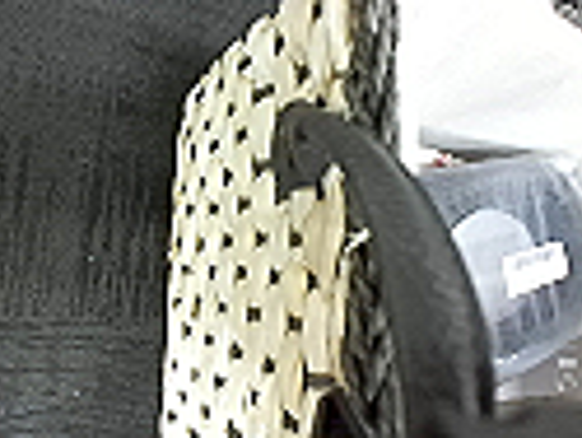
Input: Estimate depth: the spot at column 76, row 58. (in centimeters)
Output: 44
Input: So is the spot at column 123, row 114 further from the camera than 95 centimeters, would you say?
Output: No.
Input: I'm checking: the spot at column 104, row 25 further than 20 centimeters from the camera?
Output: Yes.
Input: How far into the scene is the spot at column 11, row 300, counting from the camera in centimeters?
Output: 42
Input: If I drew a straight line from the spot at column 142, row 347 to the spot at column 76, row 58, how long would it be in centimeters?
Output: 33
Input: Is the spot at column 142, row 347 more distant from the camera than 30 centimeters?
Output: Yes.
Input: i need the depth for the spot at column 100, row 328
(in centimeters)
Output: 46
